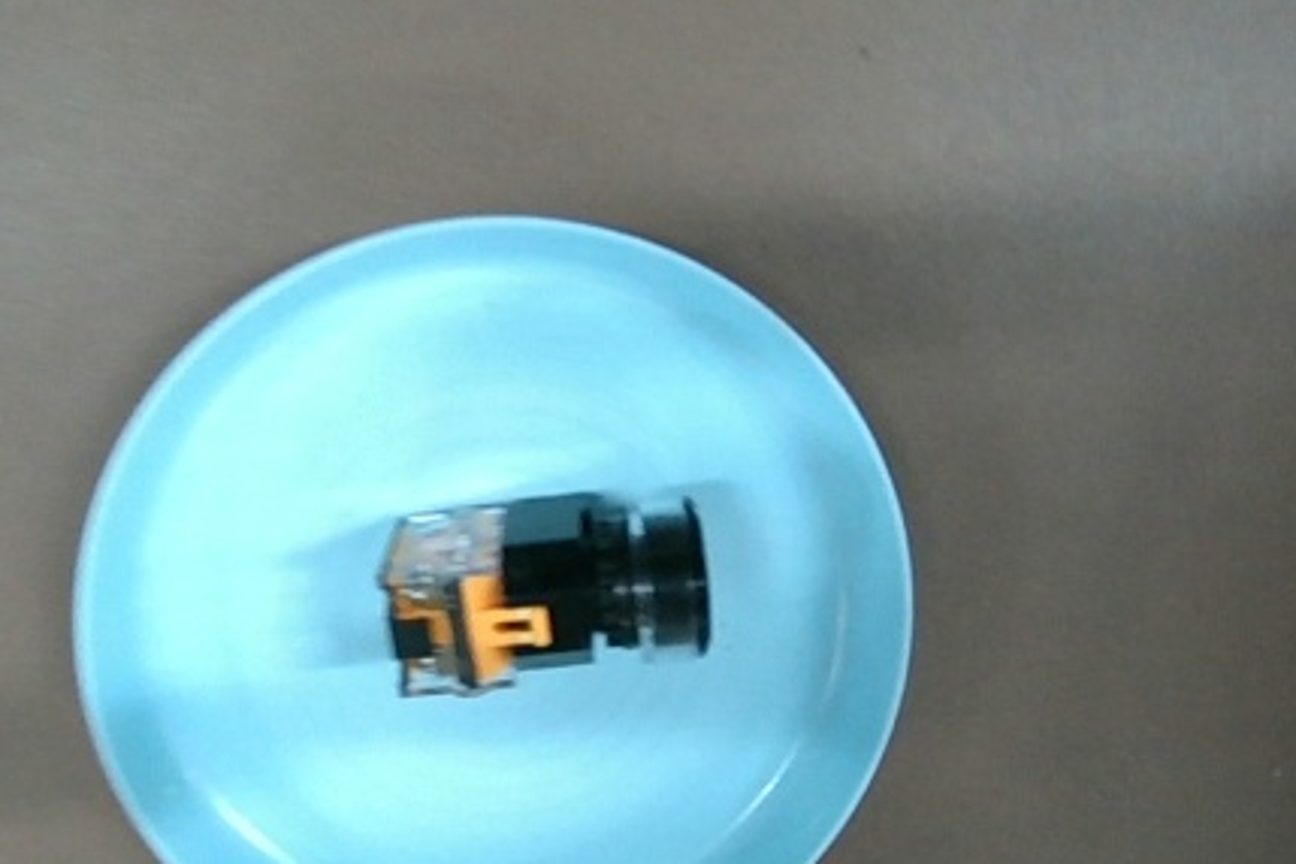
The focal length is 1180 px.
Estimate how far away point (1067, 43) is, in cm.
25.8
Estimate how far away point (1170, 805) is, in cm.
30.9
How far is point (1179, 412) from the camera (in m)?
0.282
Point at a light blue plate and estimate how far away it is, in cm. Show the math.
Pixel: (545, 841)
Edge pixels: (77, 613), (910, 613)
Apparent span = 910 - 77 = 833 px
Real span ≈ 18.7 cm
Depth = focal length × real span / apparent span = 1180 × 18.7 / 833 = 26.5 cm
